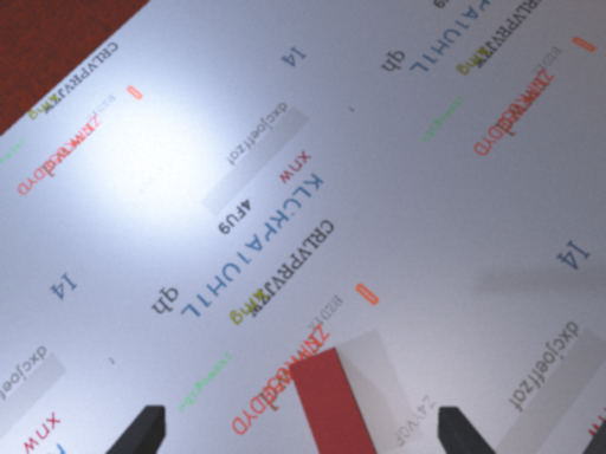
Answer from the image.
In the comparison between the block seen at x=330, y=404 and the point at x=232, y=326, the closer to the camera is the block seen at x=330, y=404.
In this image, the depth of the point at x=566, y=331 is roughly 10.6 inches.
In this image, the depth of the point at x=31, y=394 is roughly 11.7 inches.
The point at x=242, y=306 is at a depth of 11.7 inches.
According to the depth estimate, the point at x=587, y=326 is 10.6 inches from the camera.
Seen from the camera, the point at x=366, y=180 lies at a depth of 12.4 inches.
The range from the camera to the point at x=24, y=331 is 12.2 inches.
